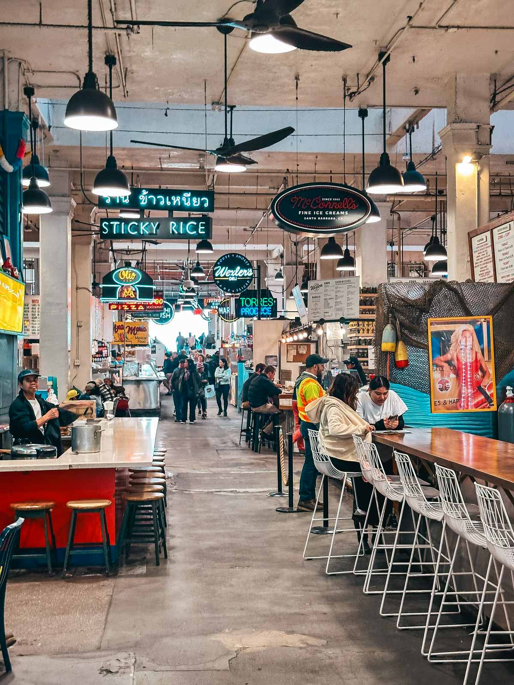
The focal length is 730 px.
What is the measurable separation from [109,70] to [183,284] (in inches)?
668

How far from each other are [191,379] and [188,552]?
12.3 m

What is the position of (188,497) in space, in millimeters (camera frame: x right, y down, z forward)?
(-871, 1967, 9281)

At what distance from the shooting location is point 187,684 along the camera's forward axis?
400 centimetres

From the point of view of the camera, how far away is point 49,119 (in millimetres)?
12164

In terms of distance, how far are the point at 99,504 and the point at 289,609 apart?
5.87 feet

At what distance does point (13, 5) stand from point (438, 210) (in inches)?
500

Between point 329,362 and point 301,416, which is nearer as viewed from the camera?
point 301,416

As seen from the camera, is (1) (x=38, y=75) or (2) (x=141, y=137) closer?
(1) (x=38, y=75)

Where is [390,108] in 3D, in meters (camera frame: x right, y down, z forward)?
(2.23, -3.90, 12.20)

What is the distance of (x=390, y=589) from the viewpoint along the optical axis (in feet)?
18.8

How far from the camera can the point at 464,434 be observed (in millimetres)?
6500

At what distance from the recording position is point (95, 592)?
561cm

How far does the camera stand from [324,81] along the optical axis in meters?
9.34

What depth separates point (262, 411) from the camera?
13102mm

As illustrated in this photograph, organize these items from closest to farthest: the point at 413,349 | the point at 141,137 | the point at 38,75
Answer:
1. the point at 413,349
2. the point at 38,75
3. the point at 141,137

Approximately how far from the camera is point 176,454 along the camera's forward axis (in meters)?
13.1

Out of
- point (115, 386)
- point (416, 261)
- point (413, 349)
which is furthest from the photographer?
point (416, 261)

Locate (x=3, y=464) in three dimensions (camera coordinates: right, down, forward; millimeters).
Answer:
(-2054, 991, 5938)

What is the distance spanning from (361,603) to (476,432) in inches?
108

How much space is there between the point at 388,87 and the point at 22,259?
5239mm

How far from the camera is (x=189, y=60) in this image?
28.3 feet

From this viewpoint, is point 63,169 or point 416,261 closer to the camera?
point 63,169
